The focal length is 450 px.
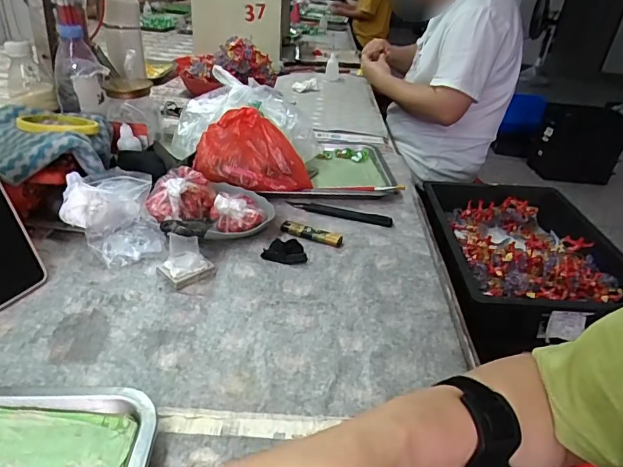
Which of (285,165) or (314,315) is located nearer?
(314,315)

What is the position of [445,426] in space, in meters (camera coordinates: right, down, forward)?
(0.076, 0.109, 0.256)

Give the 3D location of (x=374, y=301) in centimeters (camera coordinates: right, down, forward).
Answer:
(6.5, 7.1, 47.2)

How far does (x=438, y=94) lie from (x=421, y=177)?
0.739 ft

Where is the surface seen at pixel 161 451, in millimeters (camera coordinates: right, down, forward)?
(-106, 154, 319)

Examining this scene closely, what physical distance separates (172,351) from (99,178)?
0.246 meters

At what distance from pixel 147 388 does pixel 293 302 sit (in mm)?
161

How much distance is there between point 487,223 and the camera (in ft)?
3.284

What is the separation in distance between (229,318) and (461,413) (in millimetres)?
245

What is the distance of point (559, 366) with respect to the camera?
0.298 m

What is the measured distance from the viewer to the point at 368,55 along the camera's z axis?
1.194 metres

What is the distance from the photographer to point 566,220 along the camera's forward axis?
3.134ft

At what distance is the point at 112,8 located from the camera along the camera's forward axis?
32.93 inches

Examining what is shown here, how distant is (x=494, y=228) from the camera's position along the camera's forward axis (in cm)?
100.0

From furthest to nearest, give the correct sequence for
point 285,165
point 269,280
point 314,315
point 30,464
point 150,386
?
1. point 285,165
2. point 269,280
3. point 314,315
4. point 150,386
5. point 30,464

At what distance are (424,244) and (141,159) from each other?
39.8cm

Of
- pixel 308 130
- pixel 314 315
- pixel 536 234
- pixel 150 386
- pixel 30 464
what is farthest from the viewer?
pixel 536 234

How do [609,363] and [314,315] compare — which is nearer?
[609,363]

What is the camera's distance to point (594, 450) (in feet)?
0.947

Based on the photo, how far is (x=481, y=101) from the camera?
1.100 m

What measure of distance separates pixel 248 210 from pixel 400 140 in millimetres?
789

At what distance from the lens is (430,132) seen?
115.9 cm
